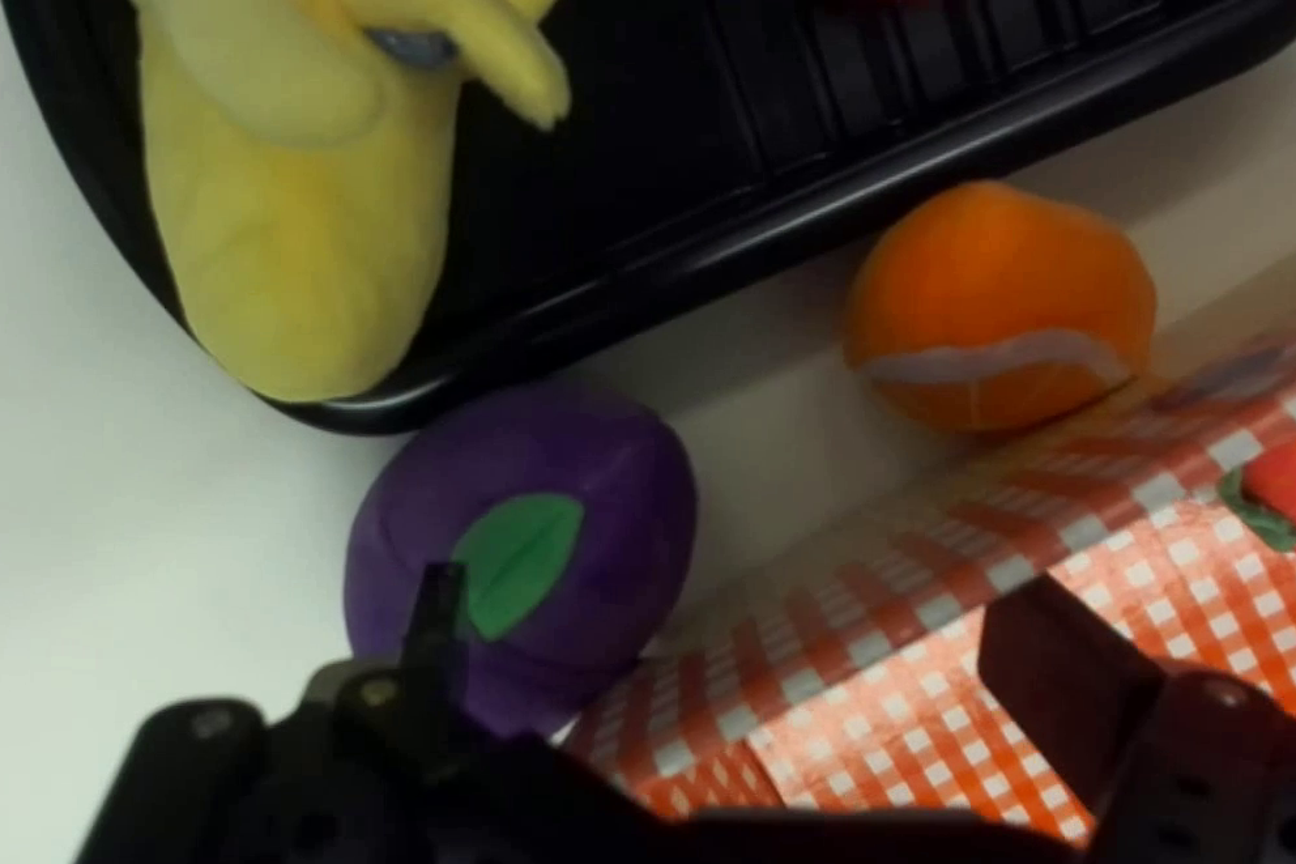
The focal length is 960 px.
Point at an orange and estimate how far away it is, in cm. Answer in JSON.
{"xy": [1002, 307], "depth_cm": 17.0}
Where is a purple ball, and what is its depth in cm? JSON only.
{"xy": [532, 523], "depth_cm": 17.6}
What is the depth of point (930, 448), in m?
0.23
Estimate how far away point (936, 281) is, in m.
0.17
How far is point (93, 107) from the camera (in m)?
0.19
